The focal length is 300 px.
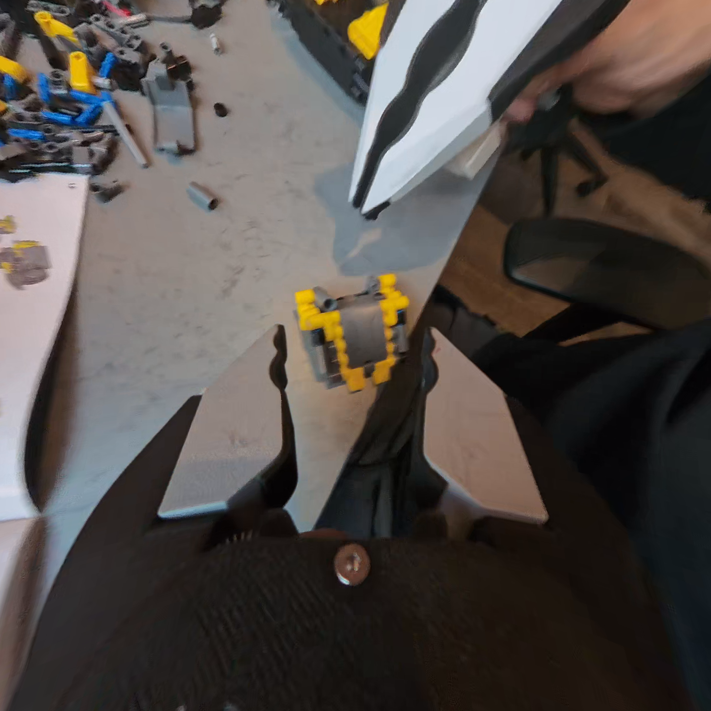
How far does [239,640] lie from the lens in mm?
42

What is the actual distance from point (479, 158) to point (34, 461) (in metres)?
0.26

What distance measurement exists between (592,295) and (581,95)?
0.547 feet

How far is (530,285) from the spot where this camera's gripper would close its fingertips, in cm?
21.5

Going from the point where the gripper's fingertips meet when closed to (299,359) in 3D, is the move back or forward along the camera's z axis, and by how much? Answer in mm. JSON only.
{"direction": "forward", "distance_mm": 23}

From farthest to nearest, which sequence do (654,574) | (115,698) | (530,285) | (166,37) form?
1. (530,285)
2. (166,37)
3. (654,574)
4. (115,698)

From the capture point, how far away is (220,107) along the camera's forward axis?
0.20 m

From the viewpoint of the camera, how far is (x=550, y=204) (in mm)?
1012

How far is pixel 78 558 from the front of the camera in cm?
5.4

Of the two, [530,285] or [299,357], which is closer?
[299,357]

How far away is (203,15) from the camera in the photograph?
205 millimetres

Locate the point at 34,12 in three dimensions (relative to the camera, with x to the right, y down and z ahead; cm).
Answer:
(-19.4, -20.7, 18.1)

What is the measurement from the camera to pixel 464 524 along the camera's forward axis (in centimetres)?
6.5

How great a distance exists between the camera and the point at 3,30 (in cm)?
18.0

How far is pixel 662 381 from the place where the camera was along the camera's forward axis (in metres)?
0.15

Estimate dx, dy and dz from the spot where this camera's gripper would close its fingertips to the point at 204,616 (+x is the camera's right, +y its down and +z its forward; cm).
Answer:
(-2.2, 5.3, -10.8)

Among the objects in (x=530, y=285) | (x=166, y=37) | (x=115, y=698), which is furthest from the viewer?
(x=530, y=285)

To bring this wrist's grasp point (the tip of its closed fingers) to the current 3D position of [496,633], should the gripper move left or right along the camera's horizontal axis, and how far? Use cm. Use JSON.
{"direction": "right", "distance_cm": 2.0}

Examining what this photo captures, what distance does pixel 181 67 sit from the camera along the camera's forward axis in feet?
0.64

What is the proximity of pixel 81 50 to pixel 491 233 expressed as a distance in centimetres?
113.4

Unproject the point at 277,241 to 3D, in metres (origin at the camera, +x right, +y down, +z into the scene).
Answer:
(-0.049, -0.071, 0.188)

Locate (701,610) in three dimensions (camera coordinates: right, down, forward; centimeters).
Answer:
(12.5, 9.2, 10.8)

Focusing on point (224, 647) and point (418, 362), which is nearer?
point (224, 647)

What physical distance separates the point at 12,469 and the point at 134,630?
0.14 metres

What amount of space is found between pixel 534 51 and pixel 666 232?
173.8 cm

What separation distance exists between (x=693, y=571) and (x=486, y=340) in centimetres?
22.3
